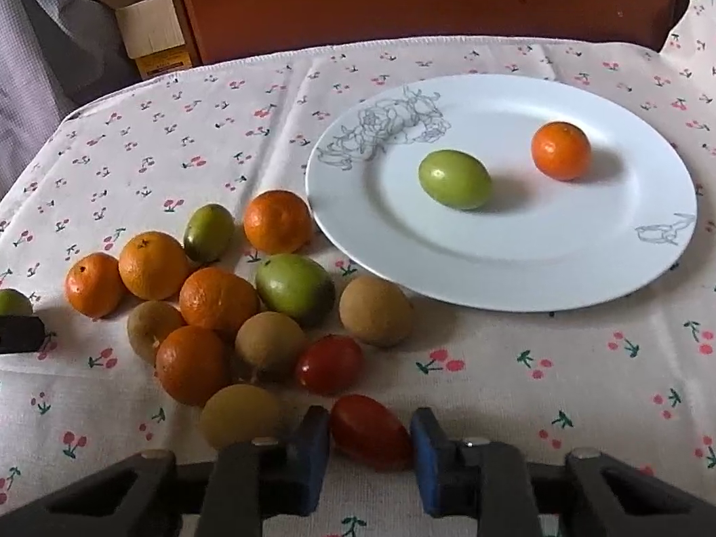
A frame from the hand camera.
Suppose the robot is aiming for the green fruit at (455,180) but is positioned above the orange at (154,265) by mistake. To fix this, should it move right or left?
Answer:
right
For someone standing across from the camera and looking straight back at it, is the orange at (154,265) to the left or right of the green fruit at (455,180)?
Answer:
right
